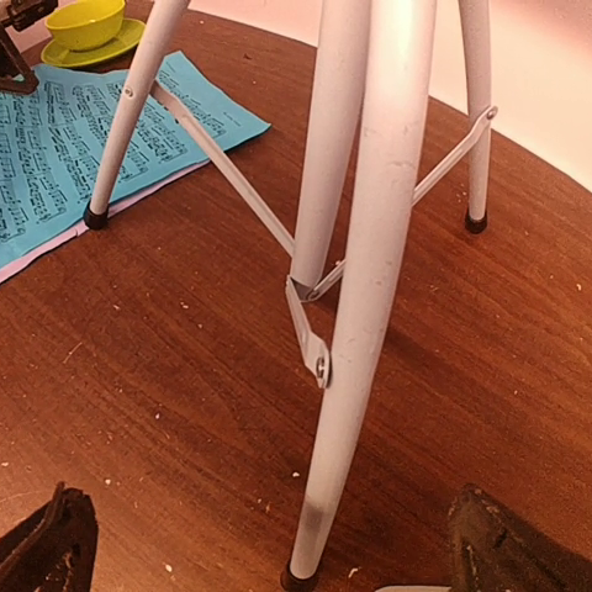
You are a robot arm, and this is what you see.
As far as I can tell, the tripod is 2.7 inches from the camera.
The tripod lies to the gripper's right.
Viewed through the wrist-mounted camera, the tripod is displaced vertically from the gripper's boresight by 3.9 inches up.
